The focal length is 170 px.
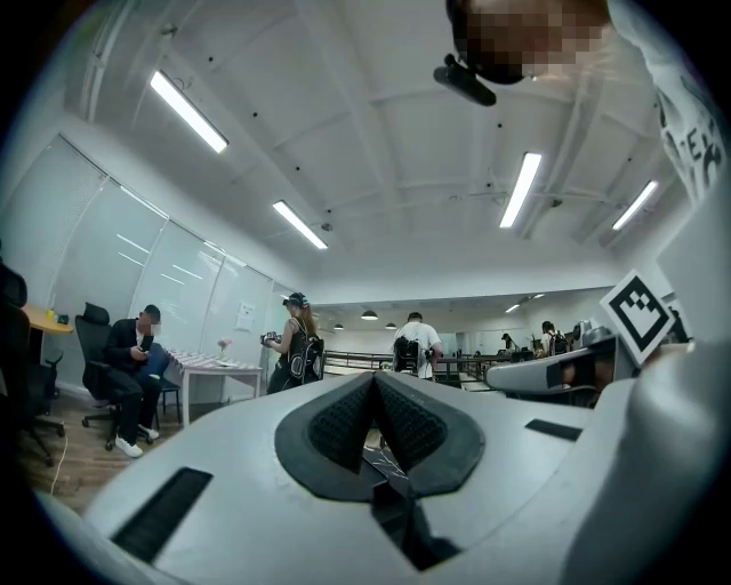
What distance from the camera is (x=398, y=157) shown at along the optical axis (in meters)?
2.215

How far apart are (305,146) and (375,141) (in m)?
1.030

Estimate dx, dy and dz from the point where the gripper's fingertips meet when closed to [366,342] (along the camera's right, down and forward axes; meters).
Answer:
(-0.106, 1.593, 5.179)

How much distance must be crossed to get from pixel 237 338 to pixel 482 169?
15.848ft

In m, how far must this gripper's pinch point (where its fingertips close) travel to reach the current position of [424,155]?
3.008

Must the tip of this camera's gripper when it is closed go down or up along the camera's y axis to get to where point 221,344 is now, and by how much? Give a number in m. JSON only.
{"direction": "down", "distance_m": 0.674}

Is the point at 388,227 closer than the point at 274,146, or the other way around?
the point at 274,146

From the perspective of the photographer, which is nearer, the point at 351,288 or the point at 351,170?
the point at 351,170

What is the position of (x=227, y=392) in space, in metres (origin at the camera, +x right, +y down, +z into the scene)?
(-2.220, 1.614, 2.021)

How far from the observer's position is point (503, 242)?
3116 millimetres

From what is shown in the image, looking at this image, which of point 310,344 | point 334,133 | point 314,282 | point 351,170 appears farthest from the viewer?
point 314,282

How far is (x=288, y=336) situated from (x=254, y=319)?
78.17 inches

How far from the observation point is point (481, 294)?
2.971m

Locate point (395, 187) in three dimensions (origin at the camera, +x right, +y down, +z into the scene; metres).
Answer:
(0.456, -1.755, 2.694)

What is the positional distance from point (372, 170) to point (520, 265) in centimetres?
338.1

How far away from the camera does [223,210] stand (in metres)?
2.240

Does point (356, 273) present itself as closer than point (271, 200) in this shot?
No

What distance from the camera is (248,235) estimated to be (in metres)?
2.756

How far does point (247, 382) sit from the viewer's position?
224.1cm

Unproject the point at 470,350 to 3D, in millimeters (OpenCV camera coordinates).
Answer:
(2772, 1661, 4216)

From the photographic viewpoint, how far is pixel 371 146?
6.762 ft

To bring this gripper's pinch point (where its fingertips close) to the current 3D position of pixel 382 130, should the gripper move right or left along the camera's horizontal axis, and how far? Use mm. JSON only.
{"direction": "right", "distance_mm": 166}

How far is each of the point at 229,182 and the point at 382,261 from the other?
344.5 centimetres

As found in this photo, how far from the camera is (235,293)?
8.201 feet

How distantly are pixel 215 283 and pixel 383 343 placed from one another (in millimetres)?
4410

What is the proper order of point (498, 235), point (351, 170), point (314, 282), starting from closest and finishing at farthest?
point (351, 170) → point (498, 235) → point (314, 282)

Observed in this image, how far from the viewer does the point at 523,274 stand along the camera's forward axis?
9.122 ft
